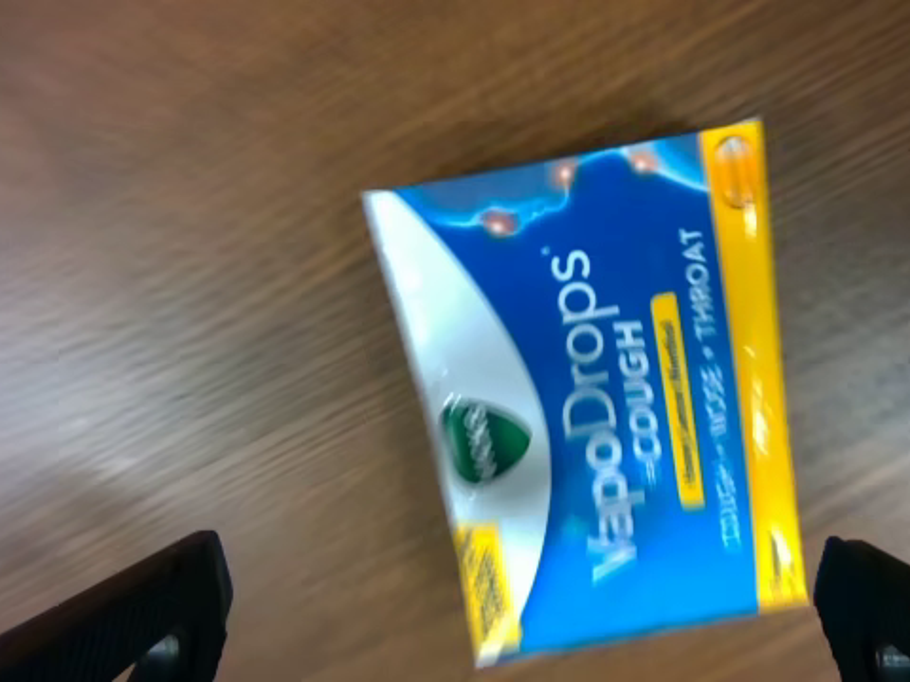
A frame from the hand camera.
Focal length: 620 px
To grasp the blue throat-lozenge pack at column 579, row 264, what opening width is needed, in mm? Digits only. 77
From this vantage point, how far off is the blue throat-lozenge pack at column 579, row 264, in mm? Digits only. 127
